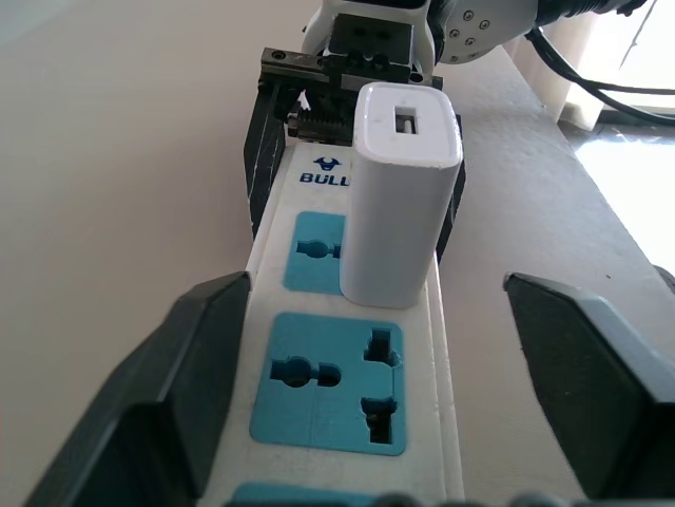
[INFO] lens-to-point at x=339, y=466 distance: 8.3 centimetres
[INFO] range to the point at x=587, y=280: 18.2 centimetres
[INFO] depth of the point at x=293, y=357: 9.7 centimetres
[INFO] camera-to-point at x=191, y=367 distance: 6.9 centimetres
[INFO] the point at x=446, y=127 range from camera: 9.5 centimetres
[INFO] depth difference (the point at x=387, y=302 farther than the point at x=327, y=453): 2.4 centimetres
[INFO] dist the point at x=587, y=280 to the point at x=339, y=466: 15.2 centimetres
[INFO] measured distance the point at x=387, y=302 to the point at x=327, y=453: 4.0 centimetres
